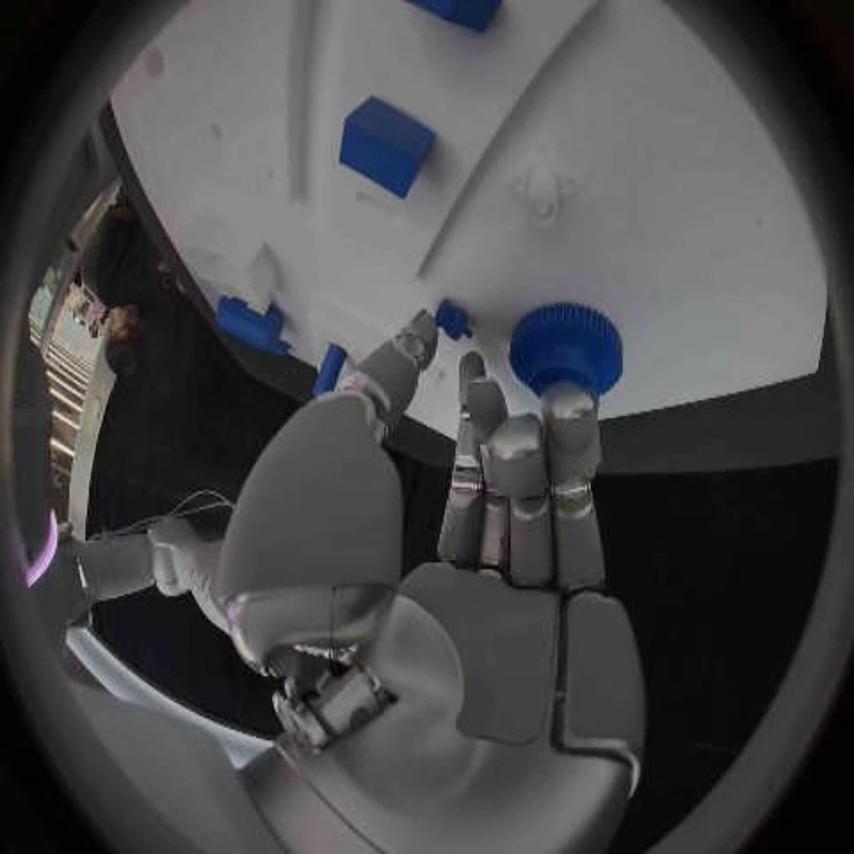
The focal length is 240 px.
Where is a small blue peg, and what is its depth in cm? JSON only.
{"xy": [456, 319], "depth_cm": 11.8}
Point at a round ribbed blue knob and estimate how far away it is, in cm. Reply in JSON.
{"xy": [564, 344], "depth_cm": 9.8}
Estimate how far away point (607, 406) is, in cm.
14.7
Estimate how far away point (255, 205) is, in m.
0.091
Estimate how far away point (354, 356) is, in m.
0.193
